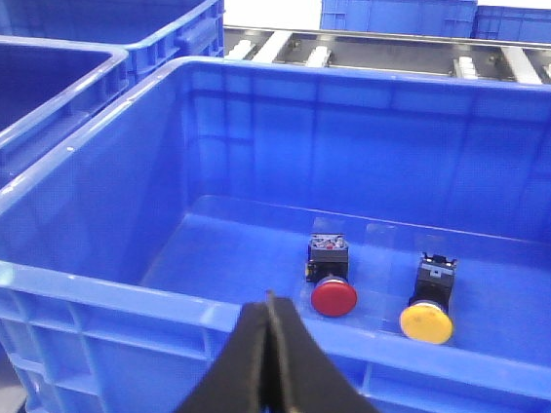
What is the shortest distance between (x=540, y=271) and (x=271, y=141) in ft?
0.891

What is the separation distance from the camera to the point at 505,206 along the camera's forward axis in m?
0.450

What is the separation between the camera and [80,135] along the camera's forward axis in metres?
0.319

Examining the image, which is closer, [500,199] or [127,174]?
[127,174]

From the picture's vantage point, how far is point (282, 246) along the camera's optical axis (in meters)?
0.461

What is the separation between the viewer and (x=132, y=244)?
393 mm

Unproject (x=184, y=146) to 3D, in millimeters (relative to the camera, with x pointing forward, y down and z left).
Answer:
(474, -60, 90)

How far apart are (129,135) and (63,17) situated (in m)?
0.518

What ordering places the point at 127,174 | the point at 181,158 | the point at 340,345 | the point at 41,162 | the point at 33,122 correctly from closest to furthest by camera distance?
the point at 340,345 < the point at 41,162 < the point at 33,122 < the point at 127,174 < the point at 181,158

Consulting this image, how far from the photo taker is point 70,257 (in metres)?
0.311

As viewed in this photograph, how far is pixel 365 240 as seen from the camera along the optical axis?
0.467m

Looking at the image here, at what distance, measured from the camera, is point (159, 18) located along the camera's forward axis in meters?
0.722

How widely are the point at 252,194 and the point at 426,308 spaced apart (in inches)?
8.87

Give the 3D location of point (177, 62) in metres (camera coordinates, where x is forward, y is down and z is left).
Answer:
(0.439, -0.132, 0.090)

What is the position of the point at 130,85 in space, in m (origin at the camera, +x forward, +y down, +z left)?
(0.476, -0.121, 0.145)

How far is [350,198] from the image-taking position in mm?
484

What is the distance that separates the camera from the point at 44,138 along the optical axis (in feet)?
1.158

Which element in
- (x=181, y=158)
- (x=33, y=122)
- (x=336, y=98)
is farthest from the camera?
(x=181, y=158)

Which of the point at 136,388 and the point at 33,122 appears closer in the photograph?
the point at 136,388

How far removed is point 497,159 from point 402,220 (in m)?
0.105

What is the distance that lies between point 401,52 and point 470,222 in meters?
0.534

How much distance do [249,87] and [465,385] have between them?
0.329 m
